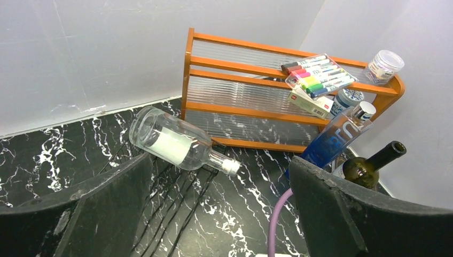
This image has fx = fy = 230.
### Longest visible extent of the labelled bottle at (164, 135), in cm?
23.1cm

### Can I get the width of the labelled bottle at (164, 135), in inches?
3.5in

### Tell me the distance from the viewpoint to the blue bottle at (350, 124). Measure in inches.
18.2in

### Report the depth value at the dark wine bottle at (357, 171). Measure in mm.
486mm

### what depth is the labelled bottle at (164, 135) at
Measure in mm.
483mm

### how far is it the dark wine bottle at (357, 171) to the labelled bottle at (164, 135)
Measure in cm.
41.5cm

